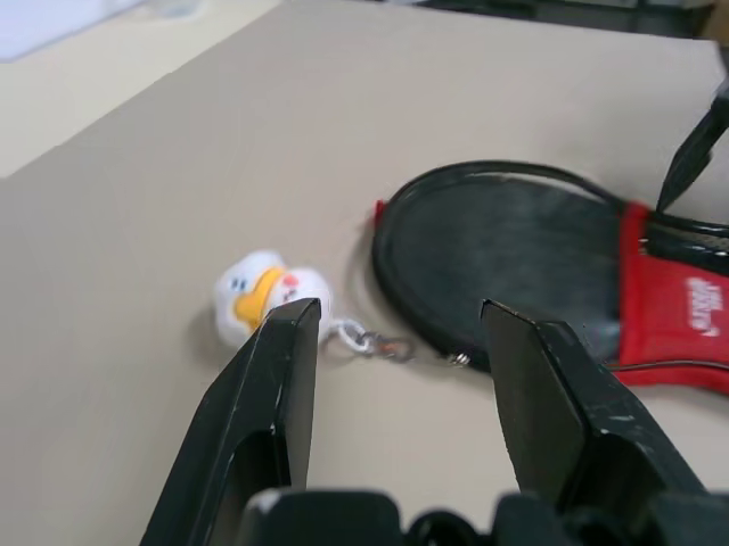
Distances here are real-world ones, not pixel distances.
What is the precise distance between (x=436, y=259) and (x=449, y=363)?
0.062m

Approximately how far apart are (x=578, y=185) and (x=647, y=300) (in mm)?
110

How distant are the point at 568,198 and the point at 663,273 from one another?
8.0 cm

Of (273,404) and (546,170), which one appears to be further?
(546,170)

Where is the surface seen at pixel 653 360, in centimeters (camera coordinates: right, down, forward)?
(13.9, 4.1, 21.4)

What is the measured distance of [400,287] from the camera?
238 mm

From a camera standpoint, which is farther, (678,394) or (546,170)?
(546,170)

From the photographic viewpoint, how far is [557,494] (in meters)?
0.066

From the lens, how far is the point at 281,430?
6.1 centimetres

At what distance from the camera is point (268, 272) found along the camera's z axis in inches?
8.34

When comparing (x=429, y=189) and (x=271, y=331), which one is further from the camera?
(x=429, y=189)

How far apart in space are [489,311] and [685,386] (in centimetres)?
18.4

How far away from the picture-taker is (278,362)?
70 mm

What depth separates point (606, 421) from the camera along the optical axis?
0.061 meters

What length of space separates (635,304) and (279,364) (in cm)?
22.7

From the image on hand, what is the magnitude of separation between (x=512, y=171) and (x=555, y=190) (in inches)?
1.30

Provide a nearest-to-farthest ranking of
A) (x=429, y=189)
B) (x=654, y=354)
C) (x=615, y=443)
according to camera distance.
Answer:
(x=615, y=443) → (x=654, y=354) → (x=429, y=189)

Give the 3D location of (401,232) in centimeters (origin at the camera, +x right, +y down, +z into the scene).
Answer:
(2.2, -2.5, 27.0)

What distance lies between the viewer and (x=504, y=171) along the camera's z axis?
1.055ft

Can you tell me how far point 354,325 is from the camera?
0.233 metres

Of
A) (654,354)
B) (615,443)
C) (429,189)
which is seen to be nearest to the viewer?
(615,443)

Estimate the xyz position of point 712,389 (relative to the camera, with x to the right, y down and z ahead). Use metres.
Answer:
(0.170, 0.057, 0.218)

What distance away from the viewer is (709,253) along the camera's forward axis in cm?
26.0
